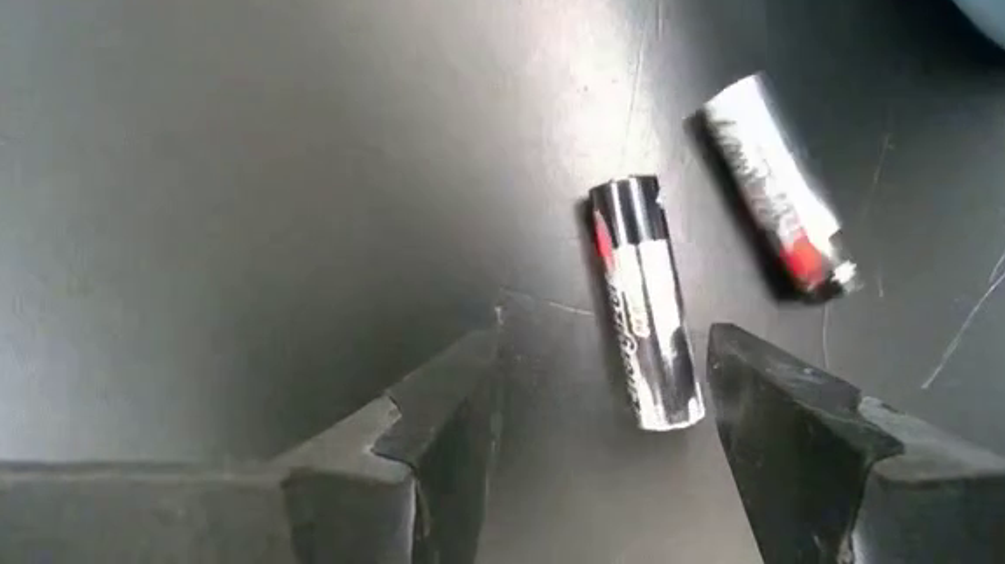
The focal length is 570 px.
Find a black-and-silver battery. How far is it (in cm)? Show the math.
Position in the image: (630, 215)
Edge pixels: (620, 180), (670, 429)
Size in the image = √((670 − 620)² + (429 − 180)²) = 254 px
Actual size ≈ 5.1 cm
Distance = focal length × actual size ÷ size in the image = 570 × 5.1 ÷ 254 = 11.4 cm
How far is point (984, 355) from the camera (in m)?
0.135
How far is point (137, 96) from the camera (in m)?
0.124
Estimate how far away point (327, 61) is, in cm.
12.5
